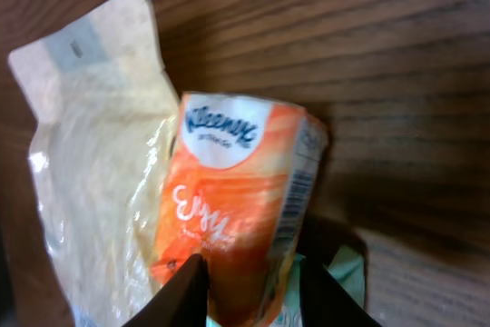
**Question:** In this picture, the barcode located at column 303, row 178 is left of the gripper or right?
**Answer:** right

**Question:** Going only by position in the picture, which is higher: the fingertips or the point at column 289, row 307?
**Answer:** the fingertips

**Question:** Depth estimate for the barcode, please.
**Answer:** 9.1 cm

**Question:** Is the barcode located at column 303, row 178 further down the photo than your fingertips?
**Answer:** no

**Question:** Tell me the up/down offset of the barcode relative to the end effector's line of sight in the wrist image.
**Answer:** up 2.9 cm

